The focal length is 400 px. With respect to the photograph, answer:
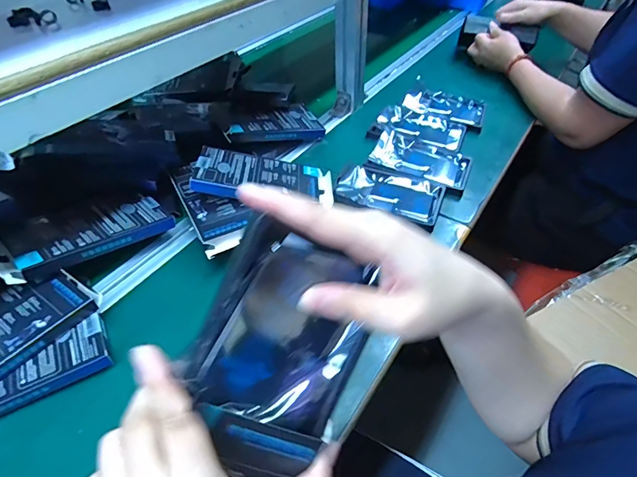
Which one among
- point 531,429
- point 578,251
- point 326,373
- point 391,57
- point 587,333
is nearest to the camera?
point 326,373

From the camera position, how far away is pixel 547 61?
961mm

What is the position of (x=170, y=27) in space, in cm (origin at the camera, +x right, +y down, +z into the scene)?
(-15.0, -21.5, 43.2)

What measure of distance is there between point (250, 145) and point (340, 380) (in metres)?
0.478

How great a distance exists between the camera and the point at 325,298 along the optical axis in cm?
22.7

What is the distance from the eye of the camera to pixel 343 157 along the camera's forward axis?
25.86 inches

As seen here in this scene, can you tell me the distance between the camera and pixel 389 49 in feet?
3.850

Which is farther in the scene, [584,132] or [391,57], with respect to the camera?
[391,57]

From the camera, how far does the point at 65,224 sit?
49.4cm

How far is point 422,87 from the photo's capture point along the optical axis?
2.576 feet

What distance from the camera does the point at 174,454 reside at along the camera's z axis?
0.651ft

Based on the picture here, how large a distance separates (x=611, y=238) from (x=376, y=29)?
82.3cm

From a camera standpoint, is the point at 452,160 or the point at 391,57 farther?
the point at 391,57

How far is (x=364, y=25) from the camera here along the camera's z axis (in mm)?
685

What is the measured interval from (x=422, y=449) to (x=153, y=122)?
805mm

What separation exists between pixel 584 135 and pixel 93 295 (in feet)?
2.500

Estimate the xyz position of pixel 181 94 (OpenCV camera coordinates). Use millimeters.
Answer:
(-250, -264, 769)

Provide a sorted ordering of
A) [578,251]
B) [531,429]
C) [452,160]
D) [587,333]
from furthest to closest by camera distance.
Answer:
1. [578,251]
2. [452,160]
3. [587,333]
4. [531,429]

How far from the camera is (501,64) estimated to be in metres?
0.840

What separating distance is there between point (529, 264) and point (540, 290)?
0.074m

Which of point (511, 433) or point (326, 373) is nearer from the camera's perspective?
point (326, 373)

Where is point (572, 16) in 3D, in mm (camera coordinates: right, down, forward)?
(540, -469, 839)

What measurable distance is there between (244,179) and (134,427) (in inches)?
14.99
